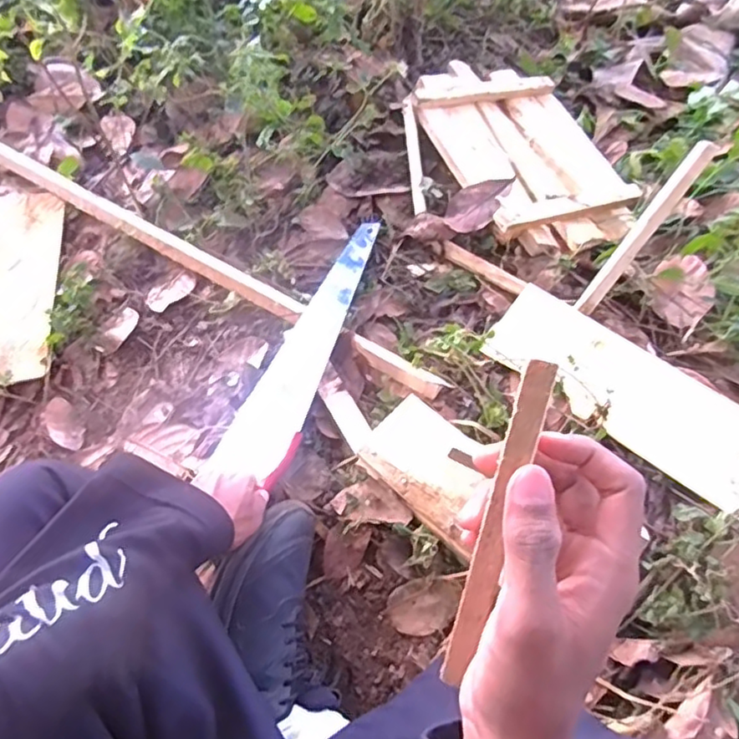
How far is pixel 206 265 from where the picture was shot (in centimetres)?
83.7

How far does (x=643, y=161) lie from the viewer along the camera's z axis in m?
0.921

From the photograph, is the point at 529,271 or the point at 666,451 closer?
the point at 666,451

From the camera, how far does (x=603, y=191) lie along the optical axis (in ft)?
2.896

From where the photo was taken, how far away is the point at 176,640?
461 millimetres

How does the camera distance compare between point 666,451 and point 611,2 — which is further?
point 611,2

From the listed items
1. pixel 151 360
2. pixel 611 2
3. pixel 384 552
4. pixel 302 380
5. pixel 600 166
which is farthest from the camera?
pixel 611 2

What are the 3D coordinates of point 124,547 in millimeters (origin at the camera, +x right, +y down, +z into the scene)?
(-175, 127, 442)

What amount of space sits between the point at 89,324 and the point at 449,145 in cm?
54.6

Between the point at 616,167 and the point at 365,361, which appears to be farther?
the point at 616,167

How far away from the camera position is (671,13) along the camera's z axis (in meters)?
1.115

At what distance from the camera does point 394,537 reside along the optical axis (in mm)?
635

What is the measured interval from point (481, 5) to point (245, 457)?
0.921 metres

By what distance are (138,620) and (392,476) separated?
282mm

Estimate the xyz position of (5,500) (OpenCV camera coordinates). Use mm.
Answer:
(-275, 99, 468)

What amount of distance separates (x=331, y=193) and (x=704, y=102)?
600mm

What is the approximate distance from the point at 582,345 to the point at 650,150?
39.9cm

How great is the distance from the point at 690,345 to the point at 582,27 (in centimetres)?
67.9

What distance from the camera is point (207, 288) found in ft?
2.704

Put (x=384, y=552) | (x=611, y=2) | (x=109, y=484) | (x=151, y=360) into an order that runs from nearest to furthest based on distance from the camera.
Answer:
(x=109, y=484) → (x=384, y=552) → (x=151, y=360) → (x=611, y=2)

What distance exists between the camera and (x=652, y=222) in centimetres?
70.3

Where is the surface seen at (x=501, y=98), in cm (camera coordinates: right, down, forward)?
(20.1, -41.3, 94.4)

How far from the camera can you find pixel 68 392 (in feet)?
2.532
